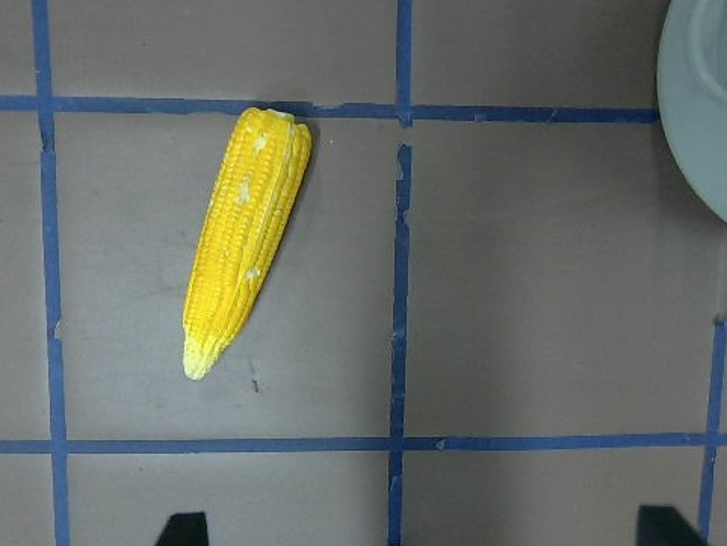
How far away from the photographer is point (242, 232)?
44.4cm

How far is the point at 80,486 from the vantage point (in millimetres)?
505

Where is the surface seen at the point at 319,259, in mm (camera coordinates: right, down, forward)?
(-31, -10, 492)

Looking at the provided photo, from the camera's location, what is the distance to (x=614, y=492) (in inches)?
20.94

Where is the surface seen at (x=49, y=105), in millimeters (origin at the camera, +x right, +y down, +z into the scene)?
(-208, -111, 463)

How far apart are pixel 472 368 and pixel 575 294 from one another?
3.61 inches

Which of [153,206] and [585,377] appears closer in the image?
[153,206]

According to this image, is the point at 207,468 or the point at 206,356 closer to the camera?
the point at 206,356

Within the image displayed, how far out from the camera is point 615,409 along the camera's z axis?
1.711ft

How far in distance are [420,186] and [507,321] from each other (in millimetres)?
116

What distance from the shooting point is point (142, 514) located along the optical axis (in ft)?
1.677

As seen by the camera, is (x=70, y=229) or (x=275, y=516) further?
(x=275, y=516)

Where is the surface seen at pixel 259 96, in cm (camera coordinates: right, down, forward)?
(-7.0, -11.9, 47.2)

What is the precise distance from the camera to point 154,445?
19.82 inches

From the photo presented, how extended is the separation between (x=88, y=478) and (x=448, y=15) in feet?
1.351

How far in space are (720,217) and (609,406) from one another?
15.9 centimetres

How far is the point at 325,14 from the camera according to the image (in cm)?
46.5

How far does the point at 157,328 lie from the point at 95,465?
0.362 ft

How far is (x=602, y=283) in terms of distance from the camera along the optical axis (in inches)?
19.94

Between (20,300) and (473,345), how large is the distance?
31.9 centimetres

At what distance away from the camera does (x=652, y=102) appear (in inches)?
19.23
